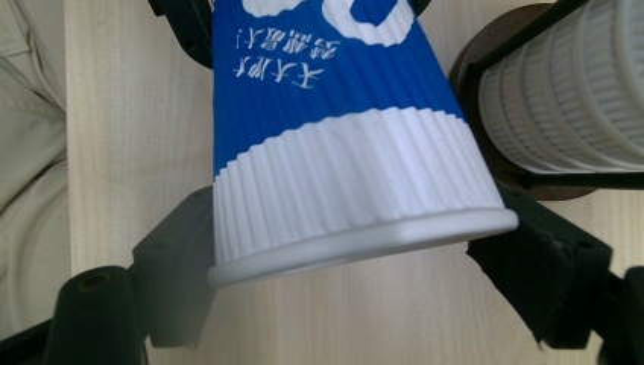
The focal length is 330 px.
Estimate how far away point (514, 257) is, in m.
0.076
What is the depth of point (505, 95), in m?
0.151
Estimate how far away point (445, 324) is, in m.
0.184
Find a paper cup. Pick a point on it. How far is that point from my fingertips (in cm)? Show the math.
Where the fingertips would meet: pixel (347, 201), depth ≈ 11.2 cm
Paper cup: pixel (354, 180), depth ≈ 5.2 cm
Ahead = object depth - fingertip depth = 5.2 - 11.2 = -6.0 cm
Right of the fingertips ≈ -0.4 cm
Down from the fingertips ≈ -0.7 cm
Total distance = √(ahead² + right² + down²) = √((-6.0)² + (-0.4)² + (-0.7)²) = 6.1 cm
